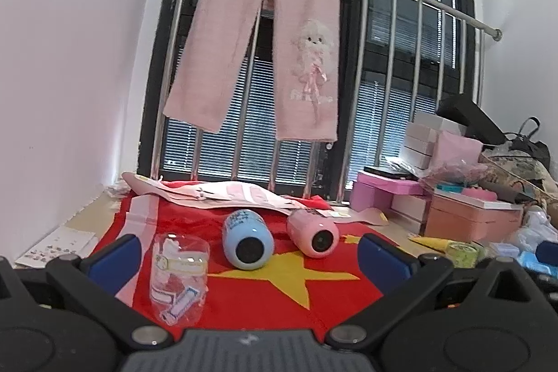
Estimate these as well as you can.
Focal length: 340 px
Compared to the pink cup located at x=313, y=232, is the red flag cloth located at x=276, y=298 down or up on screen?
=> down
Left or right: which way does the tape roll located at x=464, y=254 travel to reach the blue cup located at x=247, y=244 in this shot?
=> left
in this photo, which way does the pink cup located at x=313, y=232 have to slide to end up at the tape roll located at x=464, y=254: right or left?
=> right
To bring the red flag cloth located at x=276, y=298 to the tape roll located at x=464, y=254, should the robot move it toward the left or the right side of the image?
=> right
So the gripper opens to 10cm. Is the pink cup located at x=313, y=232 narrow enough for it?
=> Yep.
